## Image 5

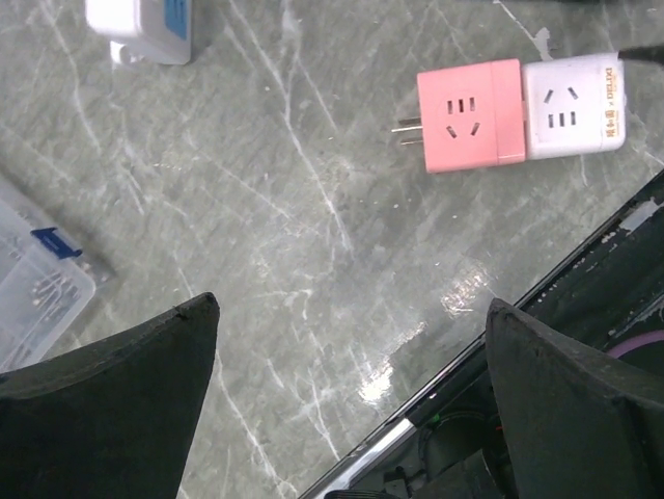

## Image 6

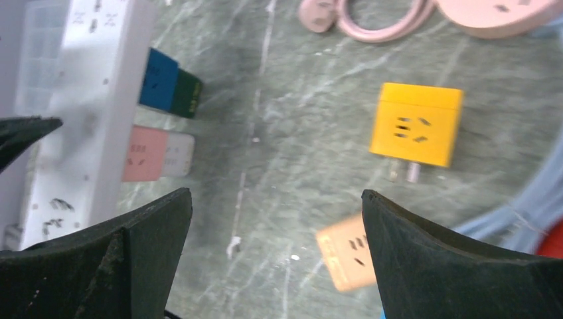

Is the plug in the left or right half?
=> Left
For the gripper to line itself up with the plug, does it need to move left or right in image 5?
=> Right
